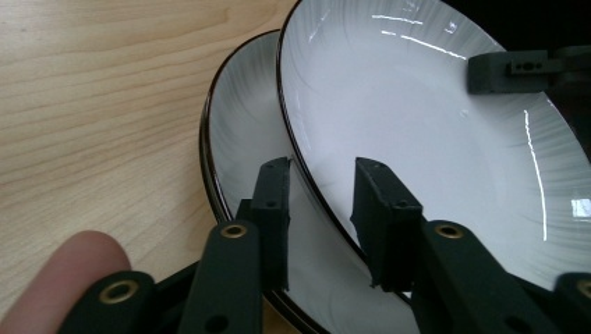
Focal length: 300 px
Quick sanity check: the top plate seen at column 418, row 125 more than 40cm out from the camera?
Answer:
No.
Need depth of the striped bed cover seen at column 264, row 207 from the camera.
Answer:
Not in view.
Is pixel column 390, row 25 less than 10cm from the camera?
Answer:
No.
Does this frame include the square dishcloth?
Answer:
No.
